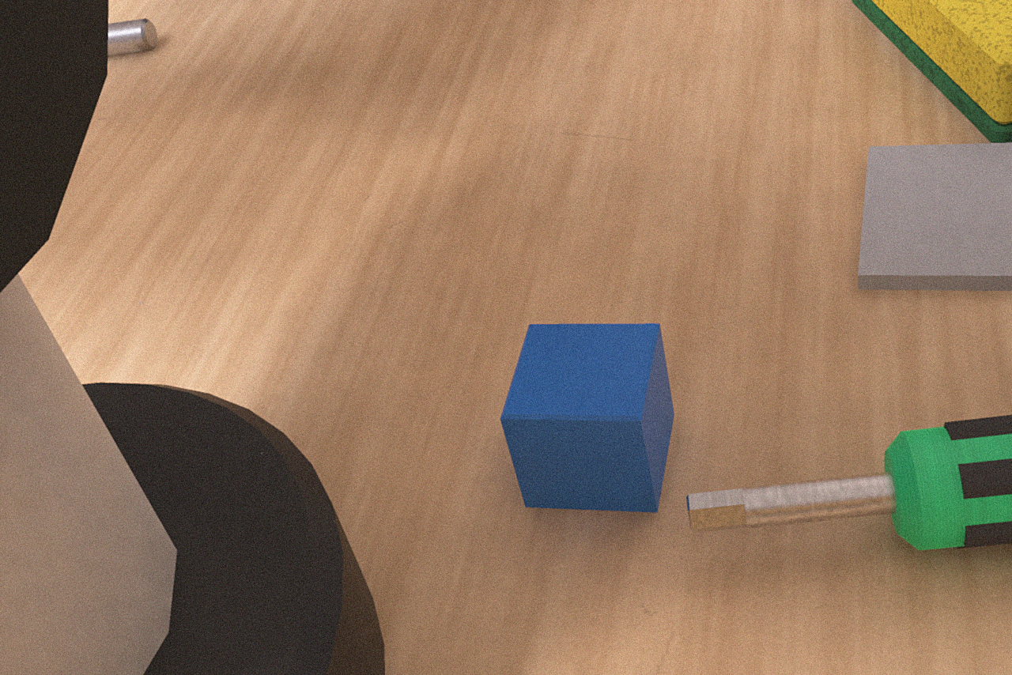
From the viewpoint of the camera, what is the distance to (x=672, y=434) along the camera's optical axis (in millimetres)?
260

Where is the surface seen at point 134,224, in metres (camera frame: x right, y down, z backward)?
(-0.106, -0.032, -0.364)

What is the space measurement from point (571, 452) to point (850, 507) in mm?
51

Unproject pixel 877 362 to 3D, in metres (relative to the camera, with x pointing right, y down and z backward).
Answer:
(0.077, 0.005, -0.264)

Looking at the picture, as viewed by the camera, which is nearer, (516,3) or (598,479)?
(598,479)

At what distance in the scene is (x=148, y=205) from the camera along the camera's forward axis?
37.0 cm

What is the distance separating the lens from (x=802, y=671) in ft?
0.701

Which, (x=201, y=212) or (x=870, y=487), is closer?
(x=870, y=487)

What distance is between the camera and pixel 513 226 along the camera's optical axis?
1.070ft

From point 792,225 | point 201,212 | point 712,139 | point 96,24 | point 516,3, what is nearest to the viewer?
point 96,24

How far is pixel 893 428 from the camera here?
0.820 feet

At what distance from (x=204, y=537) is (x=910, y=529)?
0.394 feet

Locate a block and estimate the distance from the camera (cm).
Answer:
(590, 416), 23.1 cm

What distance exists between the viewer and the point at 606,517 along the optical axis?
0.811 ft

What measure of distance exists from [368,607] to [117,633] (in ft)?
0.159

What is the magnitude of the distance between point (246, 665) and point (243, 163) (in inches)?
8.41

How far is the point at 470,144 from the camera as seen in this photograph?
0.360 m

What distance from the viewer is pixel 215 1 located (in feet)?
1.542
